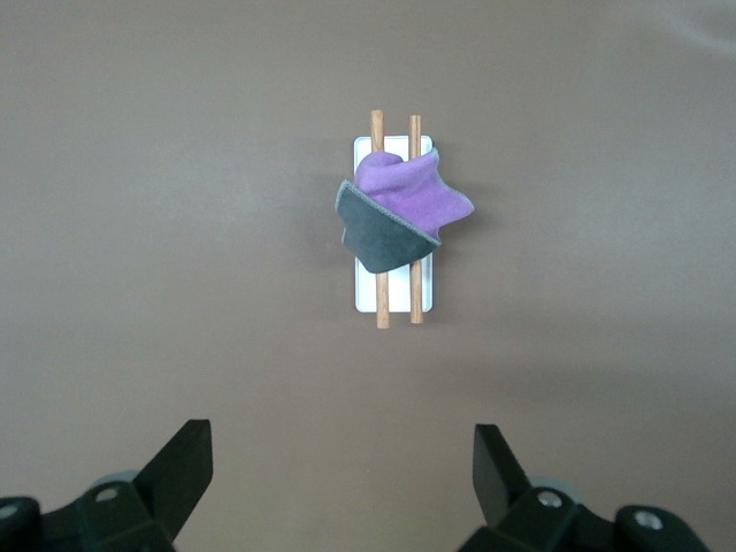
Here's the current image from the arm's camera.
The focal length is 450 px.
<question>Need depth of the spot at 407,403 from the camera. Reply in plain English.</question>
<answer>The spot at 407,403 has a depth from the camera of 0.642 m.</answer>
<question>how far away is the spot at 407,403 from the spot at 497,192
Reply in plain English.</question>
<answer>A string stretched from the spot at 497,192 to the spot at 407,403 would measure 0.323 m.</answer>
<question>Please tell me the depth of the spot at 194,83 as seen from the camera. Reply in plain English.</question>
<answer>By my estimate, the spot at 194,83 is 0.622 m from the camera.</answer>
